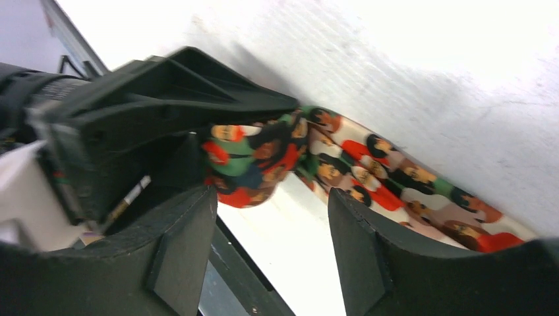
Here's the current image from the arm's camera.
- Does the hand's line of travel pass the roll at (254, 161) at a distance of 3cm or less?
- yes
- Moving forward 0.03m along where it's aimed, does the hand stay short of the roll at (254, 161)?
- no
